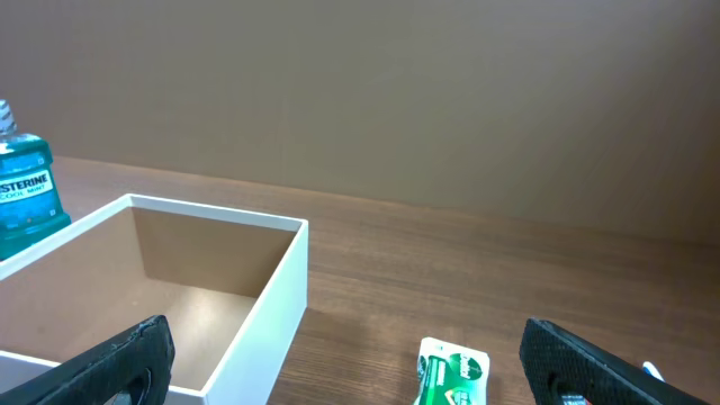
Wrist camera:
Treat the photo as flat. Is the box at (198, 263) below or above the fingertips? Above.
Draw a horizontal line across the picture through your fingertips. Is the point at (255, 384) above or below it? Below.
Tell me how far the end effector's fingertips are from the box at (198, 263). 329 millimetres.
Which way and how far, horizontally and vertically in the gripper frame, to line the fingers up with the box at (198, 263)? Left: 166 millimetres, down: 145 millimetres.
